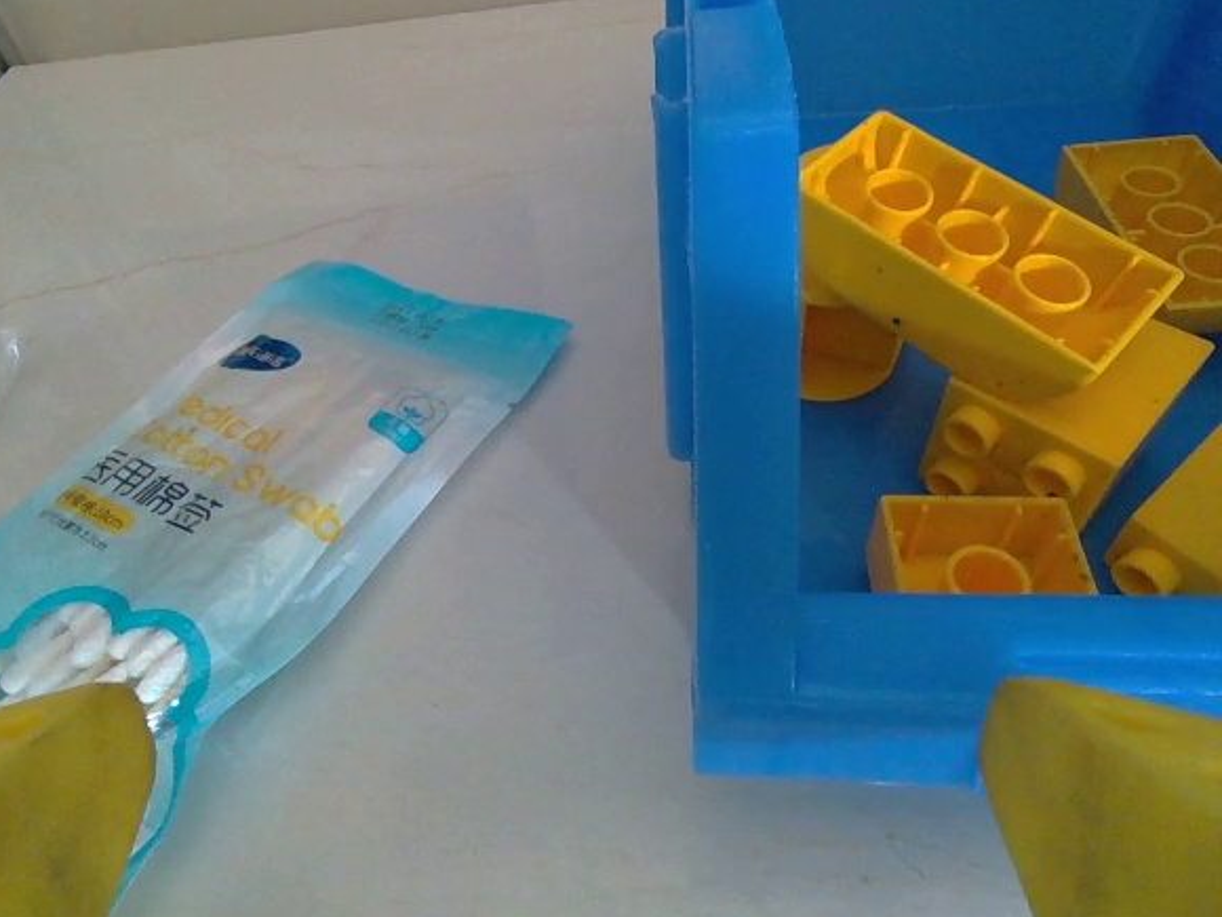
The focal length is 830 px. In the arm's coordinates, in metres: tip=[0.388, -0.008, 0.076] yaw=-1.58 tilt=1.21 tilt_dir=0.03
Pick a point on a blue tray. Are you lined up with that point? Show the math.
Blue tray: pixel (1022, 32)
Where the gripper would land if lowered vertically: (598, 879)
Offset right in the picture ≈ 0.134 m
Offset up in the picture ≈ 0.205 m
Picture right, in the arm's axes = (cos(yaw), sin(yaw)) = (cos(-1.58), sin(-1.58)) = (-0.009, -1.000)
Picture up, in the arm's axes = (-sin(yaw), cos(yaw)) = (1.000, -0.009)
Move = offset right × picture right + offset up × picture up = 0.134 × (-0.009, -1.000) + 0.205 × (1.000, -0.009) = (0.204, -0.136) m
Goal = tip + move = (0.388, -0.008) + (0.204, -0.136) = (0.592, -0.144) m
Length of the move = √(0.204² + (-0.136)²) = 0.245 m
Lined up (within 0.02 m)? 0.245 ≥ 0.02, so no
